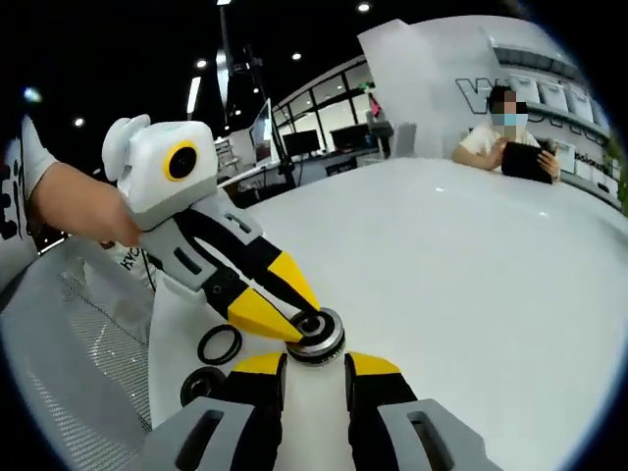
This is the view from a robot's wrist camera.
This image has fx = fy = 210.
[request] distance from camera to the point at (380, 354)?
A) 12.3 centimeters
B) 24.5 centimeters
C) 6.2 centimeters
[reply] A
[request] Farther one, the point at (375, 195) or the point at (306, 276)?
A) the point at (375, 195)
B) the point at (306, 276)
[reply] A
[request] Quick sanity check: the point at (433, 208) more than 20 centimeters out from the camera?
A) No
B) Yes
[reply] B
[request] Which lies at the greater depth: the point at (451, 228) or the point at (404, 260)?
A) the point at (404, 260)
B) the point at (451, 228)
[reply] B
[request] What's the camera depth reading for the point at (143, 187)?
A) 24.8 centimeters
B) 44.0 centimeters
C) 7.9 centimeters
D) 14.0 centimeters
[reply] C
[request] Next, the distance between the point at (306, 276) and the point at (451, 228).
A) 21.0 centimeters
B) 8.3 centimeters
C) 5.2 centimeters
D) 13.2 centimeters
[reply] A
